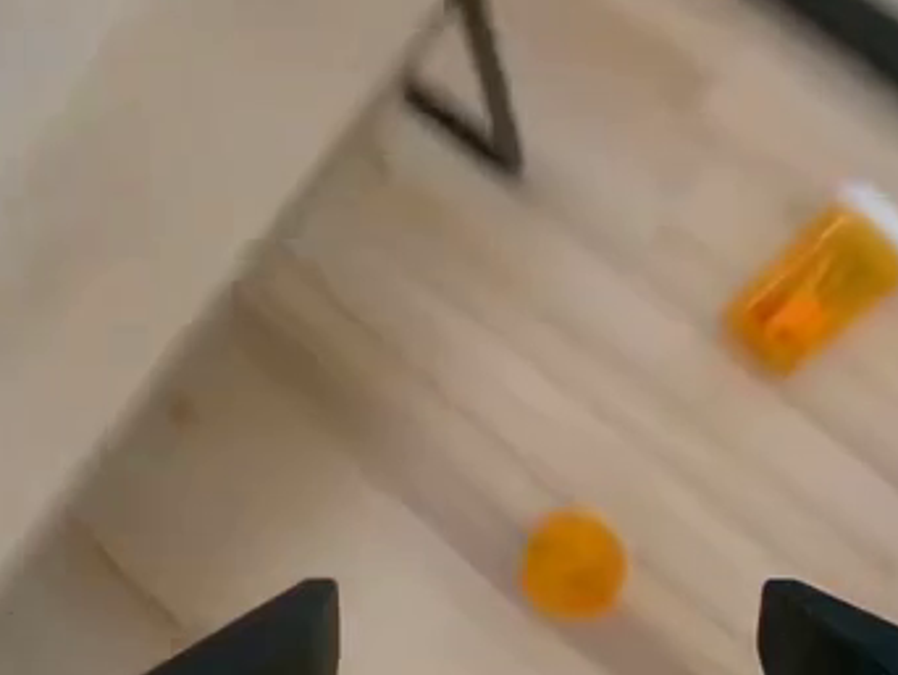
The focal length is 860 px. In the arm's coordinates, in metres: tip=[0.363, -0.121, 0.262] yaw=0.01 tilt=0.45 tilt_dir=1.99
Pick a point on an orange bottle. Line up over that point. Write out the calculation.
Orange bottle: pixel (571, 563)
Spot straight below the gripper: (614, 548)
Offset right in the image ≈ -0.016 m
Offset up in the image ≈ -0.005 m
Image right, in the arm's axes = (cos(yaw), sin(yaw)) = (cos(0.01), sin(0.01)) = (1.000, 0.010)
Image up, in the arm's axes = (-sin(yaw), cos(yaw)) = (-0.010, 1.000)
Move = offset right * image right + offset up * image up = -0.016 * (1.000, 0.010) + (-0.005) * (-0.010, 1.000) = (-0.016, -0.005) m
Goal = tip + move = (0.363, -0.121) + (-0.016, -0.005) = (0.347, -0.126) m
Length of the move = sqrt((-0.016)^2 + (-0.005)^2) = 0.017 m
Lined up before the move (within 0.02 m)? 0.017 < 0.02, so yes
